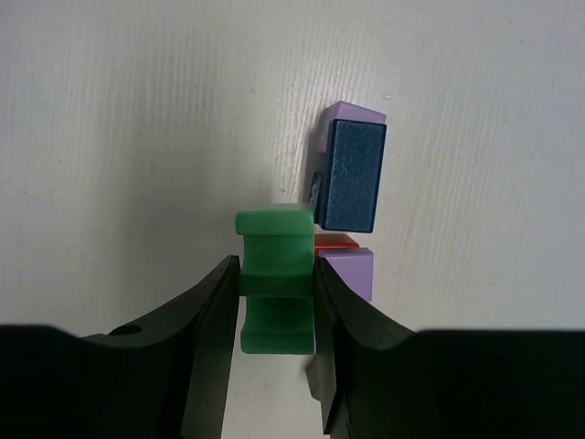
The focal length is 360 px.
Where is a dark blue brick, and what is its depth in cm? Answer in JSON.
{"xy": [348, 200], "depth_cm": 19.4}
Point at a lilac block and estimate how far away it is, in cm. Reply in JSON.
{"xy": [352, 264], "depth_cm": 20.2}
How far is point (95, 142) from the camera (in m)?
0.216
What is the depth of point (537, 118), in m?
0.243
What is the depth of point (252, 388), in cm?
25.9
